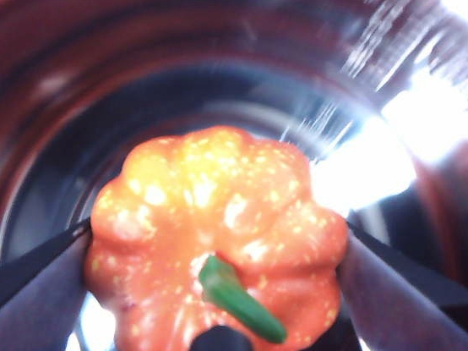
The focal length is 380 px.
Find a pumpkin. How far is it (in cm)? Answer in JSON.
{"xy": [216, 222], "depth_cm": 10.3}
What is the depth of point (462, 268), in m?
0.144
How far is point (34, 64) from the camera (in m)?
0.151
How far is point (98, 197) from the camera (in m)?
0.114
